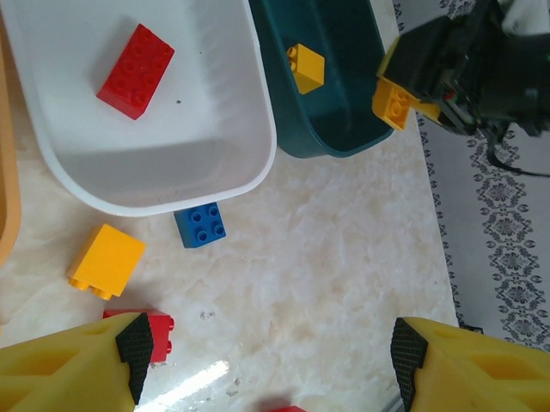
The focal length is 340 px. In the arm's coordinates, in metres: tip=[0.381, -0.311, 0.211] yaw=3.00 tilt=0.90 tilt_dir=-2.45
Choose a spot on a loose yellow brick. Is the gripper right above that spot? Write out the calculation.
Loose yellow brick: at (106, 260)
Going straight down, the gripper lands at: (109, 292)
Gap right in the image ≈ -0.004 m
Gap up in the image ≈ 0.021 m
Image right, in the arm's axes = (cos(yaw), sin(yaw)) = (cos(3.00), sin(3.00)) = (-0.990, 0.141)
Image up, in the arm's axes = (-sin(yaw), cos(yaw)) = (-0.141, -0.990)
Move = gap right × image right + gap up × image up = -0.004 × (-0.990, 0.141) + 0.021 × (-0.141, -0.990) = (0.001, -0.021) m
New position = tip + move = (0.381, -0.311) + (0.001, -0.021) = (0.382, -0.332) m
Distance to move = √(0.001² + (-0.021)²) = 0.021 m
Lined up (within 0.02 m)? 0.021 ≥ 0.02, so no
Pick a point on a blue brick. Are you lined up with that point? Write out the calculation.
Blue brick: at (199, 225)
Going straight down, the gripper lands at: (109, 292)
Gap right in the image ≈ 0.067 m
Gap up in the image ≈ 0.050 m
Image right, in the arm's axes = (cos(yaw), sin(yaw)) = (cos(3.00), sin(3.00)) = (-0.990, 0.141)
Image up, in the arm's axes = (-sin(yaw), cos(yaw)) = (-0.141, -0.990)
Move = gap right × image right + gap up × image up = 0.067 × (-0.990, 0.141) + 0.050 × (-0.141, -0.990) = (-0.073, -0.040) m
New position = tip + move = (0.381, -0.311) + (-0.073, -0.040) = (0.308, -0.351) m
Distance to move = √((-0.073)² + (-0.040)²) = 0.083 m
Lined up (within 0.02 m)? 0.083 ≥ 0.02, so no
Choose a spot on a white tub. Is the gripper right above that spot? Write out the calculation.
White tub: at (259, 164)
Going straight down, the gripper lands at: (109, 292)
Gap right in the image ≈ 0.095 m
Gap up in the image ≈ 0.097 m
Image right, in the arm's axes = (cos(yaw), sin(yaw)) = (cos(3.00), sin(3.00)) = (-0.990, 0.141)
Image up, in the arm's axes = (-sin(yaw), cos(yaw)) = (-0.141, -0.990)
Move = gap right × image right + gap up × image up = 0.095 × (-0.990, 0.141) + 0.097 × (-0.141, -0.990) = (-0.108, -0.083) m
New position = tip + move = (0.381, -0.311) + (-0.108, -0.083) = (0.273, -0.394) m
Distance to move = √((-0.108)² + (-0.083)²) = 0.136 m
Lined up (within 0.02 m)? 0.136 ≥ 0.02, so no
